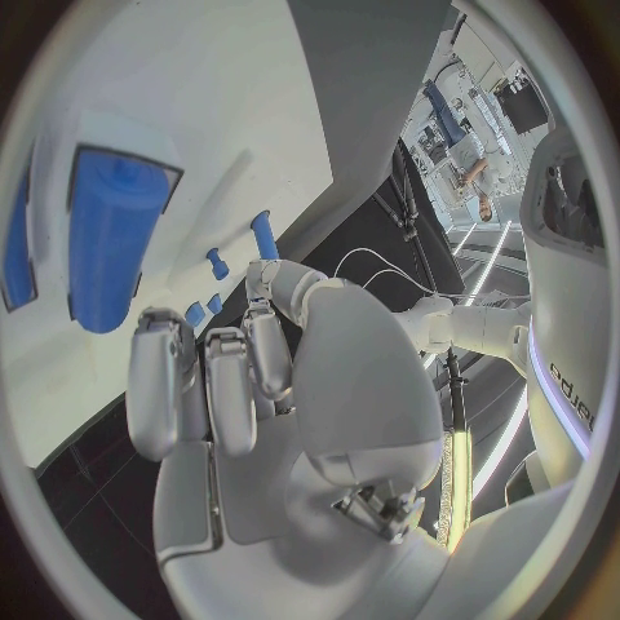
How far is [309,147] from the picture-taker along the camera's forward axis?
116 mm

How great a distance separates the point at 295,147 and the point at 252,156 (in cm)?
3.8

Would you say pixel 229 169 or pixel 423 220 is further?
pixel 423 220

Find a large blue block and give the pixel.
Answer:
[116,235]

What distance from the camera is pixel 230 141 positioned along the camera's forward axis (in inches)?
2.61

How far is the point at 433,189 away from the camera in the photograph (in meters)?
2.689

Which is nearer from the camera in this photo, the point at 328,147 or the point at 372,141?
the point at 328,147

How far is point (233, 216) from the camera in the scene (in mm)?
118

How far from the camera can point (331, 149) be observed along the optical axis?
0.139m

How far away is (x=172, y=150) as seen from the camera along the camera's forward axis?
47 millimetres

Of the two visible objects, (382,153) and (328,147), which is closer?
(328,147)

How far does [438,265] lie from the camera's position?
3.688 feet

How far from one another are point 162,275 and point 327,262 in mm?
691

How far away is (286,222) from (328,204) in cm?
11.9

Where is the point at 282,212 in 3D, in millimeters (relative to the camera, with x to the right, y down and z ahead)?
(-25, -88, 184)

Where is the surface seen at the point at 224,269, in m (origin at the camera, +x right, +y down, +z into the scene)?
(-0.064, -0.026, 0.130)

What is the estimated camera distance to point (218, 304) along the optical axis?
0.219 metres

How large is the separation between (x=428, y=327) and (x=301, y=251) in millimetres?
386
